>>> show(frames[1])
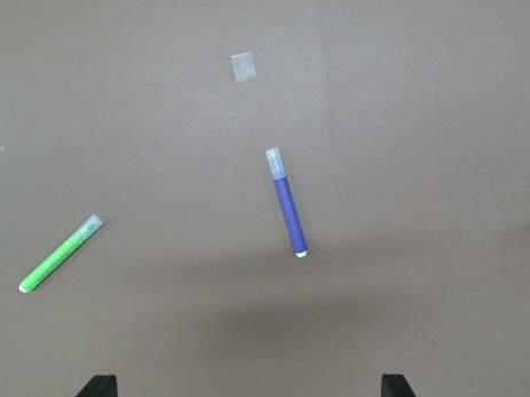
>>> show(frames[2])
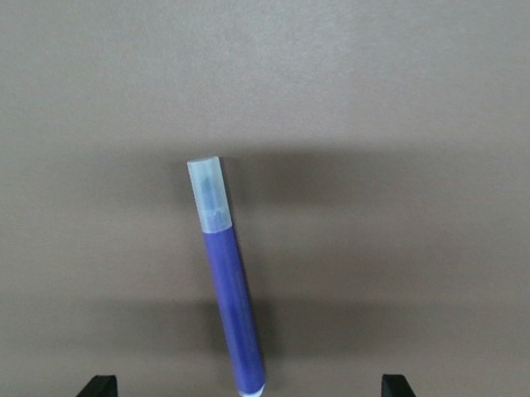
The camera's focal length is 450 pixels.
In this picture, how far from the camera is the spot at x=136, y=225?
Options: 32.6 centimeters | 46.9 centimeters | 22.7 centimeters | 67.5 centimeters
22.7 centimeters

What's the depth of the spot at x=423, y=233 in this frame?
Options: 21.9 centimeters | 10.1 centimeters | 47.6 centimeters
21.9 centimeters

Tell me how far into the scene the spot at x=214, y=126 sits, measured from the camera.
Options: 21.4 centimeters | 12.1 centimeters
21.4 centimeters

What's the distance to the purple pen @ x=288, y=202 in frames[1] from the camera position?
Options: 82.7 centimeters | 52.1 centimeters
52.1 centimeters

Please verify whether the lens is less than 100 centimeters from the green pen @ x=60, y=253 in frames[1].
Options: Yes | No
Yes

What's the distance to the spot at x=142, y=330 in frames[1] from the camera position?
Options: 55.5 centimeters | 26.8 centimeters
55.5 centimeters

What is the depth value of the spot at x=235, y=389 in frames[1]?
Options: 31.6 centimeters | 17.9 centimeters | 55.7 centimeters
55.7 centimeters

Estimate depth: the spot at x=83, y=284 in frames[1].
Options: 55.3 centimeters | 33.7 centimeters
55.3 centimeters

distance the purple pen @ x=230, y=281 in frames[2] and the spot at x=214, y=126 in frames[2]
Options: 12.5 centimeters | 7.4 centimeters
7.4 centimeters

